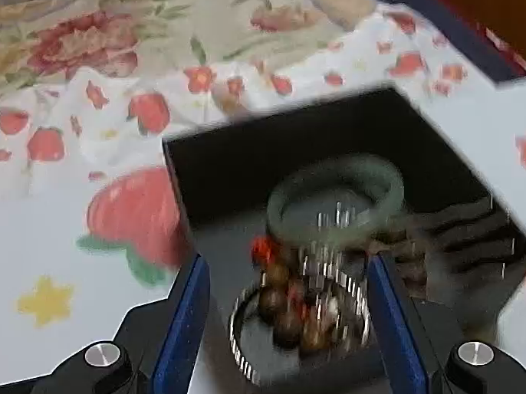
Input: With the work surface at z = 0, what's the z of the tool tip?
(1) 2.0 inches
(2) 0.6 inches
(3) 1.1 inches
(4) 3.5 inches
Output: 4
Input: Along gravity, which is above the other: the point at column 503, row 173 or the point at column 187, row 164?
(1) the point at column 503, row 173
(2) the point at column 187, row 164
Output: 2
